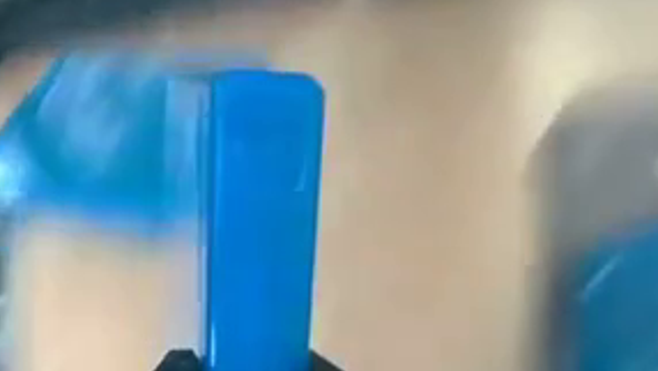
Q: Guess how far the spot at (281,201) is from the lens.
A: 9.0 cm from the camera.
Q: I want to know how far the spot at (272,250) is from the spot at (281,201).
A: Looks like 0.6 cm.
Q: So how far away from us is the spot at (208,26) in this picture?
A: Roughly 53.8 cm.
